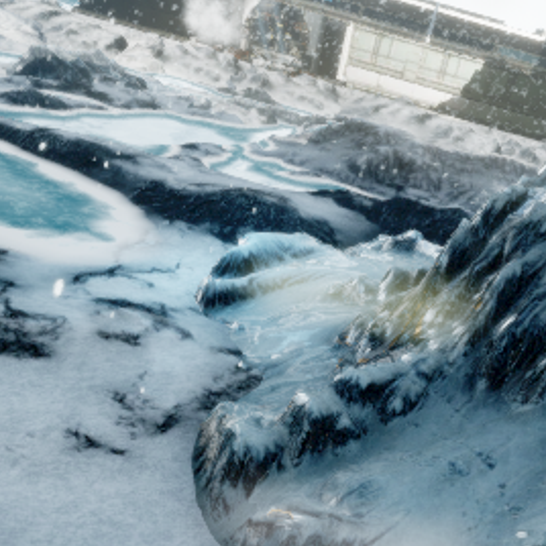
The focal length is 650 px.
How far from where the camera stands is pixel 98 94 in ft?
77.4

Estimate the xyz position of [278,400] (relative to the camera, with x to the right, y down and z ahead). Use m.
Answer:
(0.07, 1.43, 7.15)

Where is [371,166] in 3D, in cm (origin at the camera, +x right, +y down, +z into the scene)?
(311, -312, 2071)

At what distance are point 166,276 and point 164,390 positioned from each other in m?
3.75

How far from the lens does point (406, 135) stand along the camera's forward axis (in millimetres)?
22394

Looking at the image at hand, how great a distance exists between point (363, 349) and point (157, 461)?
246cm

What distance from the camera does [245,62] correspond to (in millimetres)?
35980

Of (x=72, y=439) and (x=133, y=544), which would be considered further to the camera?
(x=72, y=439)

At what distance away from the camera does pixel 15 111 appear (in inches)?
788

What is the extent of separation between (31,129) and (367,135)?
1029 centimetres

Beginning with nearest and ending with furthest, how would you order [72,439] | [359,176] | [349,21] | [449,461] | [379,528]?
[379,528] → [449,461] → [72,439] → [359,176] → [349,21]

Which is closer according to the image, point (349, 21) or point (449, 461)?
point (449, 461)

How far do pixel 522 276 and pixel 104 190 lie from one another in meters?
10.9

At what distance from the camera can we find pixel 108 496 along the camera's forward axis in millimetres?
5945

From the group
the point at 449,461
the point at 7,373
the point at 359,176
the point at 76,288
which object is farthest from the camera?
the point at 359,176

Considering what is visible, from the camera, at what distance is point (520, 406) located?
512 centimetres

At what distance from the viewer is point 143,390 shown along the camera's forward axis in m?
7.42

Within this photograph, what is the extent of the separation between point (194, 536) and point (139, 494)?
29.5 inches

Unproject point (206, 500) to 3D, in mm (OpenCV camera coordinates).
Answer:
(-615, 2118, 5888)

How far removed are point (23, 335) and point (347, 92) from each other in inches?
1203

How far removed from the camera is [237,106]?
87.8 ft

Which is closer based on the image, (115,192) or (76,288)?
(76,288)

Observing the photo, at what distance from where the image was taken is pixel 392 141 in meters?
22.0
